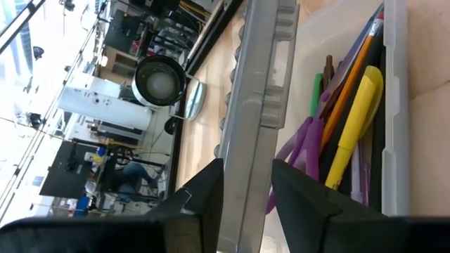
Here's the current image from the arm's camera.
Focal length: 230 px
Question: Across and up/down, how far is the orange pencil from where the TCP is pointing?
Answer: right: 0.079m and up: 0.004m

